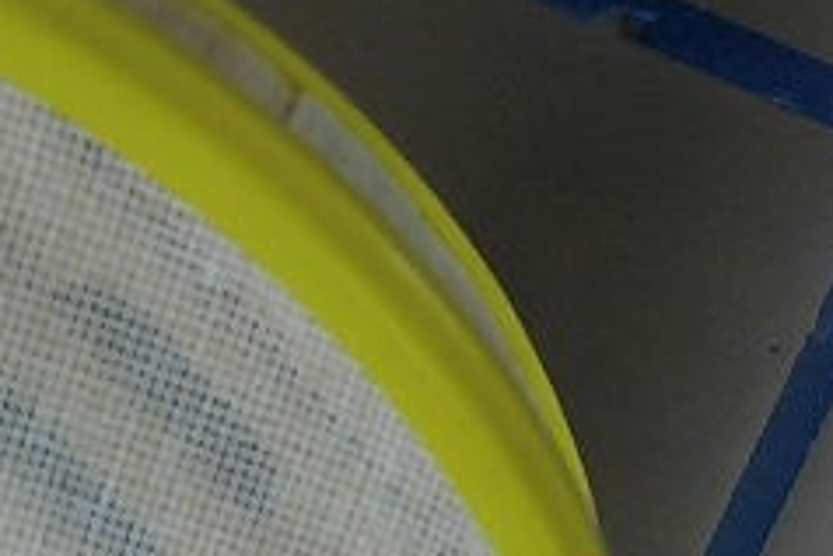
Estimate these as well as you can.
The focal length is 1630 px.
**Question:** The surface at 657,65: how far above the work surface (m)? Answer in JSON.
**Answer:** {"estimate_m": 0.000}

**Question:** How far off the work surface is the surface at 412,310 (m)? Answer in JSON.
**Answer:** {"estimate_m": 0.158}

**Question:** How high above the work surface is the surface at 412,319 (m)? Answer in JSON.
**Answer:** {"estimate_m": 0.159}

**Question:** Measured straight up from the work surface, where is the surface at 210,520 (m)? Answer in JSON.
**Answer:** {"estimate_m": 0.132}

